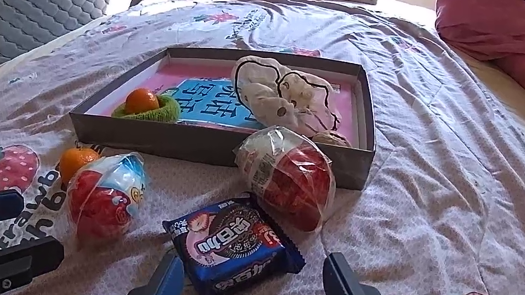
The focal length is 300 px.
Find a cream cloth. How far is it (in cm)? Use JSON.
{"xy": [287, 100], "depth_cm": 27.0}
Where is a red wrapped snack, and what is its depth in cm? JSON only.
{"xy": [103, 202], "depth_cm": 16.1}
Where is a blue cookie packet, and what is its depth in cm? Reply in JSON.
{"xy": [234, 246], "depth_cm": 16.4}
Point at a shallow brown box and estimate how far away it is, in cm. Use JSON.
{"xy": [362, 159], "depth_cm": 21.7}
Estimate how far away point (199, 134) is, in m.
0.24
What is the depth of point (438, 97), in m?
0.39
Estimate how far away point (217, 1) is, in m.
0.81
